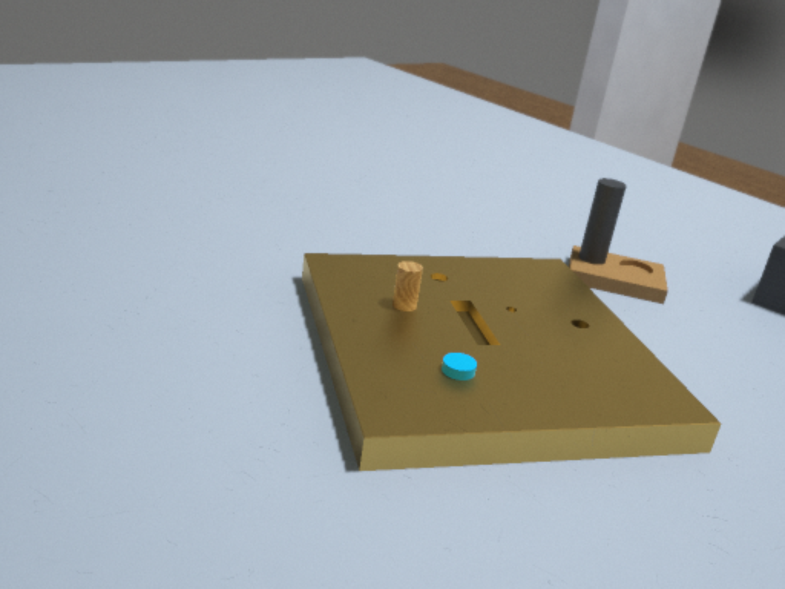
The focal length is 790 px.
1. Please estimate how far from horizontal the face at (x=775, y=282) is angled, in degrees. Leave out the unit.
90
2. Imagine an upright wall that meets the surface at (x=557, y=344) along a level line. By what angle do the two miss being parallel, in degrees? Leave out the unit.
90
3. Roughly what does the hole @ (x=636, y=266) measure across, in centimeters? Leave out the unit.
3
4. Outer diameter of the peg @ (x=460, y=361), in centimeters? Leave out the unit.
2
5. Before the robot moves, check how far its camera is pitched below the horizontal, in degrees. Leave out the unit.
26
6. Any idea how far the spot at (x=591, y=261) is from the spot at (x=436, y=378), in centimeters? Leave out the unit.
24
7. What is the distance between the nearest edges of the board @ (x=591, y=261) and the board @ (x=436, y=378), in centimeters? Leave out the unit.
1
